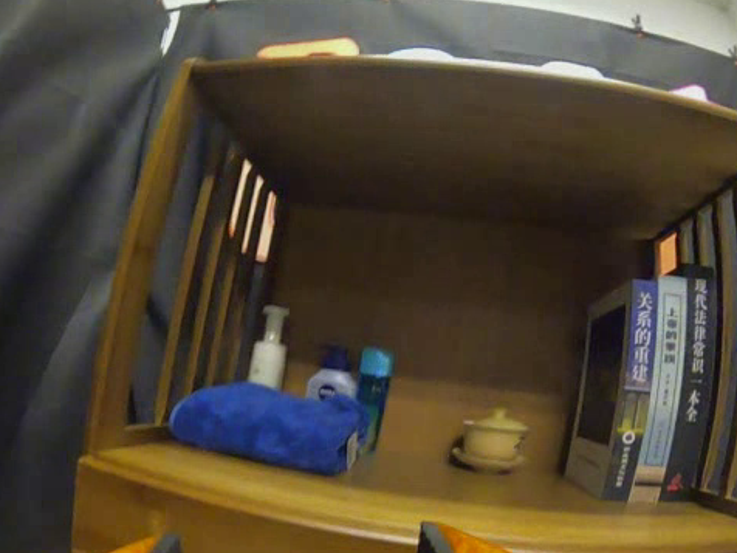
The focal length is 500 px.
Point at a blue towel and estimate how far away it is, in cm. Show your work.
Pixel: (259, 425)
Opposite edges: (171, 412), (357, 438)
Size in the image = √((357 - 171)² + (438 - 412)²) = 188 px
True size ≈ 17.5 cm
Depth = focal length × true size / size in the image = 500 × 17.5 / 188 = 46.5 cm
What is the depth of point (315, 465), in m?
0.416
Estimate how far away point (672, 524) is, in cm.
29.3
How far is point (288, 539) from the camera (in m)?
0.297
